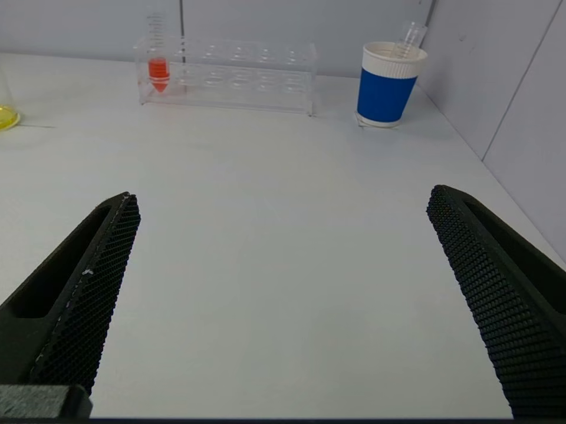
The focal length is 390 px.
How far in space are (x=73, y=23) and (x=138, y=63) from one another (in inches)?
9.04

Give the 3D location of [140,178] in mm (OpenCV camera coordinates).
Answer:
(-142, -34, 372)

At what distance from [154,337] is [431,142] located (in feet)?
1.339

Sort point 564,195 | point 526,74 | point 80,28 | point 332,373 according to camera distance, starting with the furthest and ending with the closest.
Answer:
point 80,28 > point 526,74 > point 564,195 > point 332,373

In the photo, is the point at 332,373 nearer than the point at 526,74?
Yes

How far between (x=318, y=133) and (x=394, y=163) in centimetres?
10.0

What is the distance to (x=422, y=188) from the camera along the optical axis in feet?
1.342

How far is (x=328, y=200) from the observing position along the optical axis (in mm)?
375

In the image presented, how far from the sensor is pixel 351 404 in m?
0.217

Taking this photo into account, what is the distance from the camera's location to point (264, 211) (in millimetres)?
351

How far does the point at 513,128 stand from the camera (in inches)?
16.47

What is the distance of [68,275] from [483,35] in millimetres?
546

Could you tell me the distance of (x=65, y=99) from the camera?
50.2cm

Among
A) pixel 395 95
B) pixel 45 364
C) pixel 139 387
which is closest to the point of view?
pixel 45 364

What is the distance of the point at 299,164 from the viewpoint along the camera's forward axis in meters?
0.423

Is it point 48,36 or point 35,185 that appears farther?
point 48,36

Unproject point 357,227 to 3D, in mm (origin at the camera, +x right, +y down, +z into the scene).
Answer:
(65, 14, 346)

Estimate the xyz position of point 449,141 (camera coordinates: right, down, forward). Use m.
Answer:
(0.210, -0.089, 0.504)

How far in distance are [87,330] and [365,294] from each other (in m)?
0.228

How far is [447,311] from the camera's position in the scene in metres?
0.280

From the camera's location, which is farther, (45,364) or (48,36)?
(48,36)

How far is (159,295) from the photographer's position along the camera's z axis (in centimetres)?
26.2
